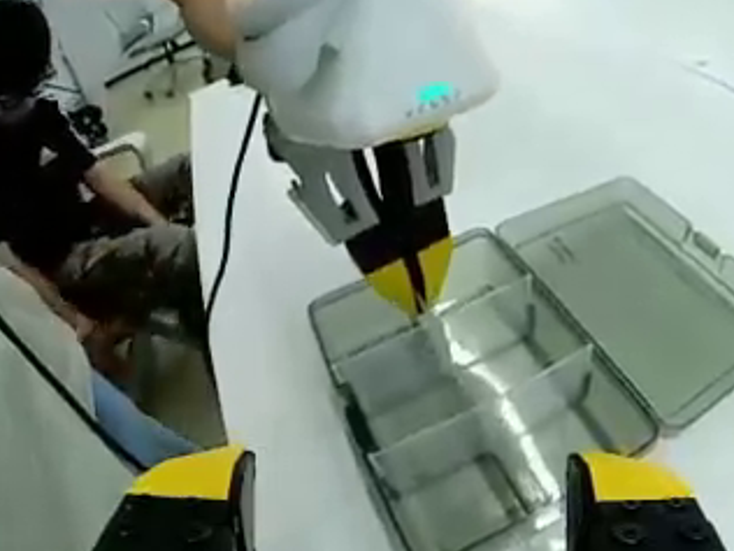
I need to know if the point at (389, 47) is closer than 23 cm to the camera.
yep
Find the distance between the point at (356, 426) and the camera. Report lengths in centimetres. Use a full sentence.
The point at (356, 426) appears at a camera distance of 22.7 cm.
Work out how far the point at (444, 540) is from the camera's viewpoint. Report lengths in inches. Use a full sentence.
Relative to the camera, the point at (444, 540) sits at a depth of 8.3 in.
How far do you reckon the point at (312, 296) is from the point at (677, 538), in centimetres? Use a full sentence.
The vector from the point at (312, 296) to the point at (677, 538) has a length of 30.2 cm.
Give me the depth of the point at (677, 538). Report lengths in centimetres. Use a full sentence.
The distance from the camera to the point at (677, 538) is 6.4 cm.
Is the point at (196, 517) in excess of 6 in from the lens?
nope
